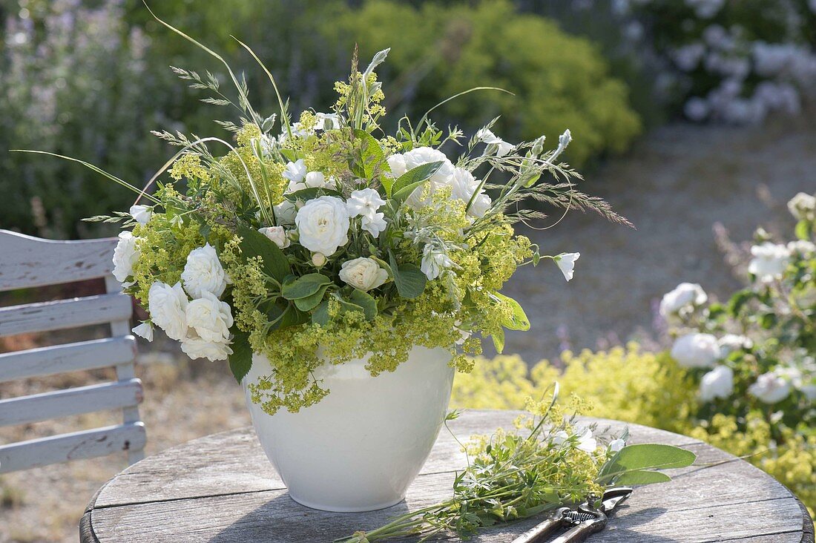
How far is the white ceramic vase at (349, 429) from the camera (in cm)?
198.3
